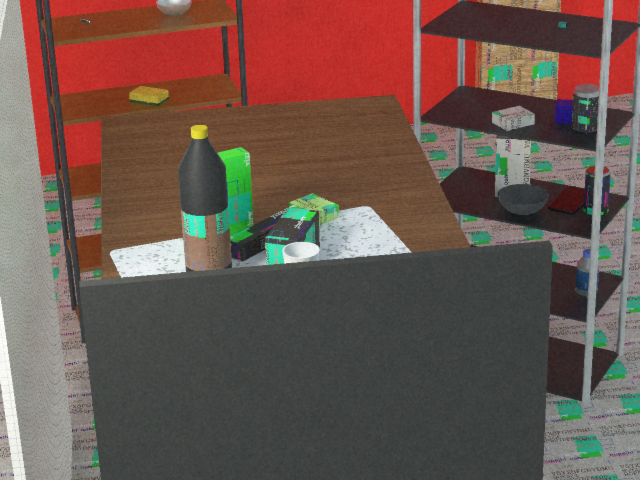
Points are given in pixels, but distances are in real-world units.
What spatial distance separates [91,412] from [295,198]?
124.6 centimetres

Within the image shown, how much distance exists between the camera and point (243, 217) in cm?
301.6

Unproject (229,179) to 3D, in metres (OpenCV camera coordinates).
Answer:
(-0.177, -0.119, 2.965)

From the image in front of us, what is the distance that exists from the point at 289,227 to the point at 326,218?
209mm

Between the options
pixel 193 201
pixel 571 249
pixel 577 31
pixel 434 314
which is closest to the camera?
pixel 434 314

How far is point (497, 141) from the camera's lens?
407.2 centimetres

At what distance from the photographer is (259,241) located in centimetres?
296.1

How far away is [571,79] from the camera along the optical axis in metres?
6.091

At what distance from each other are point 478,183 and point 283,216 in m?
1.404

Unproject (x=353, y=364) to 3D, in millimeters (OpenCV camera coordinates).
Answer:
(54, 201, 2436)

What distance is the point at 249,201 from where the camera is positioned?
3009 mm

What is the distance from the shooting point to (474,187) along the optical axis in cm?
420.8

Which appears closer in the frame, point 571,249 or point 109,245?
point 109,245

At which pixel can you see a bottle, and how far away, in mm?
[204,205], 2759 mm

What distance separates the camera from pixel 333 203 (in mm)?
3098

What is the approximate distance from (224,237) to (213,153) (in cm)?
16.4

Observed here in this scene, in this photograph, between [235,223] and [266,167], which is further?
[266,167]

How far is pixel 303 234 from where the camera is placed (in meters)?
2.870
